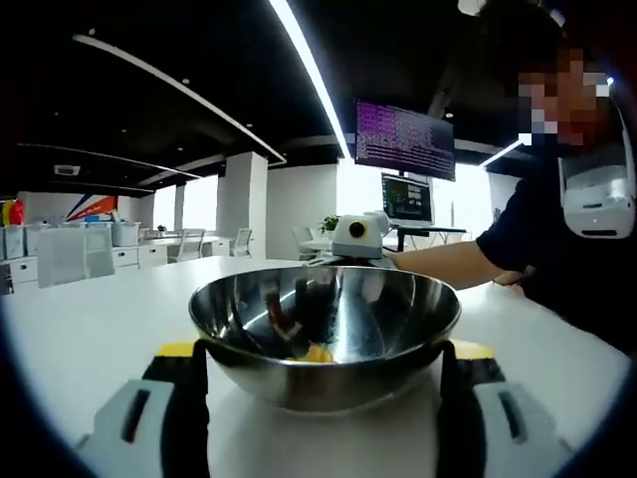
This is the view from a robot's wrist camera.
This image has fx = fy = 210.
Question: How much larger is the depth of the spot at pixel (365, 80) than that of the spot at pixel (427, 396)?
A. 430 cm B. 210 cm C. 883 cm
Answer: B

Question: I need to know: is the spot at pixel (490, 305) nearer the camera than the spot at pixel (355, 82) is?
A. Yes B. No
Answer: A

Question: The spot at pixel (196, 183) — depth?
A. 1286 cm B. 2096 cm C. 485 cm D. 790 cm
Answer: C

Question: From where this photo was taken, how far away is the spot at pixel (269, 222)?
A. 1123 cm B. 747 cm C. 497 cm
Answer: C

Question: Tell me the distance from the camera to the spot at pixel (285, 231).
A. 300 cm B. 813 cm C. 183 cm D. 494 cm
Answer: D

